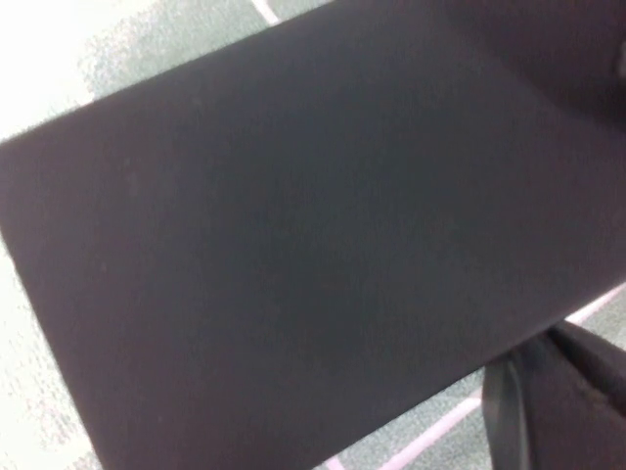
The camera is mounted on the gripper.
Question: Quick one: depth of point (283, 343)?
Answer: 8.7 centimeters

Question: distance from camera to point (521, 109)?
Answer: 9.7 centimeters

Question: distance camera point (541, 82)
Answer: 9.8 centimeters

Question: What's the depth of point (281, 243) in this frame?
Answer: 9.0 centimeters

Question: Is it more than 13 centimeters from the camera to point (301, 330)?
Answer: Nope

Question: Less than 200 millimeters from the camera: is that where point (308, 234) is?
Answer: Yep

